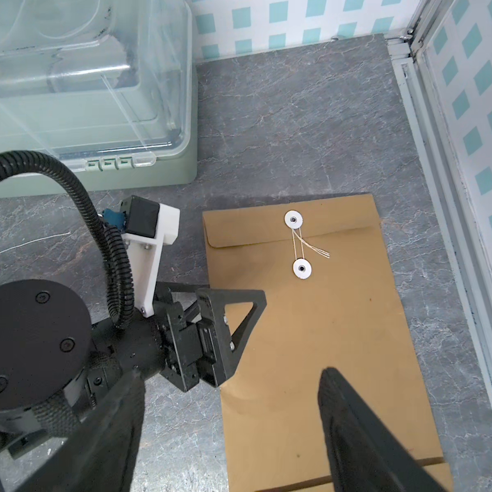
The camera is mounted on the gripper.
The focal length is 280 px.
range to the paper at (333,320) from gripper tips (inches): 11.8
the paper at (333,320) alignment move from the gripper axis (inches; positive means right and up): 5.2, -6.4
